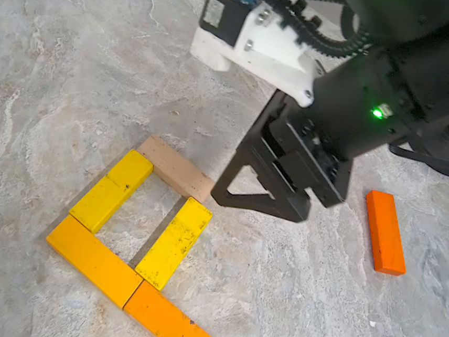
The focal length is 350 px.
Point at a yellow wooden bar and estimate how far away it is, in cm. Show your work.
Pixel: (161, 261)
Edge pixels: (147, 280), (203, 205)
Span in the image = √((203 − 147)² + (280 − 205)²) = 94 px
Real span ≈ 8.5 cm
Depth = focal length × real span / span in the image = 350 × 8.5 / 94 = 31.6 cm
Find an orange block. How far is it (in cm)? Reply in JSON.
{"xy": [154, 312], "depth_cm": 30.0}
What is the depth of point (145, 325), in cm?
29.3
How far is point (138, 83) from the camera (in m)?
0.433
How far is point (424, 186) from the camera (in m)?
0.460
